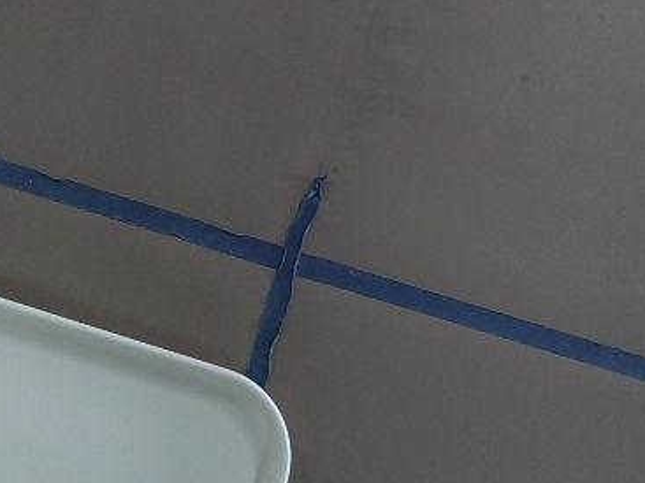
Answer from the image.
In this image, the depth of point (259,137) is roughly 345 millimeters.
Point (23,331) appears at a camera distance of 313 millimeters.
Point (181,162) lies at a distance from point (83,48) of about 63 millimeters.
